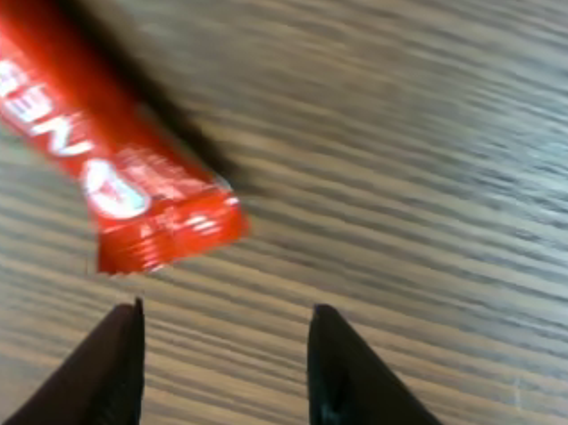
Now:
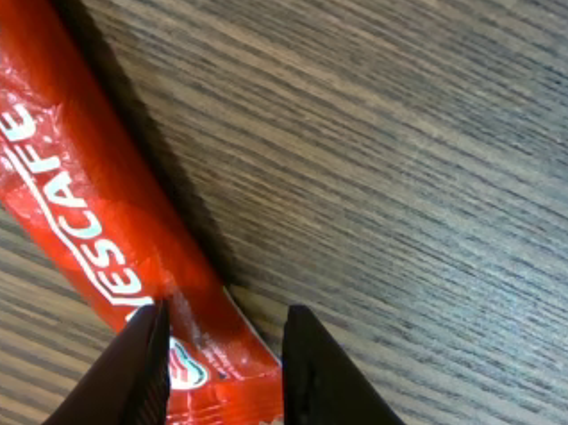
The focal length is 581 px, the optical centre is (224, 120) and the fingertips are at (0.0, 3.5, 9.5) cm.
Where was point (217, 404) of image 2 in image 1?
[164, 231]
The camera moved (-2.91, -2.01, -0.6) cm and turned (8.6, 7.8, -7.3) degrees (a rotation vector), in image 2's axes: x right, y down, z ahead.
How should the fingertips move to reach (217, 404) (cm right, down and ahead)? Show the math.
In image 1: (164, 231)
Lens distortion: small
With the camera's turn undone = (164, 231) rotated by (-8.6, -7.8, 7.3) degrees = (58, 314)
Parallax in x = 58 − 217 = -159 px
Pixels from centre = 58 − 224 = -166 px
Depth = (focal length × move right − pixels from centre × move ahead) ÷ parallax = (581 × (-2.91) − (-166) × (-0.6)) ÷ (-159) = (-1690.71 − 99.6) ÷ (-159) = -1790.31 ÷ (-159) = 11.3 cm
Right of the camera = (x − centre x) × depth ÷ focal length = (217 − 224) × 11.3 ÷ 581 = -0.1 cm
Down from the camera = (y − centre y) × depth ÷ focal length = (404 − 120) × 11.3 ÷ 581 = 5.5 cm
From the fingertips = (right, down, depth) − fingertips = (-0.1, 5.5, 11.3) − (0.0, 3.5, 9.5) = (-0.1, 2.0, 1.8) cm
Would closing now pinch that exact spot? no
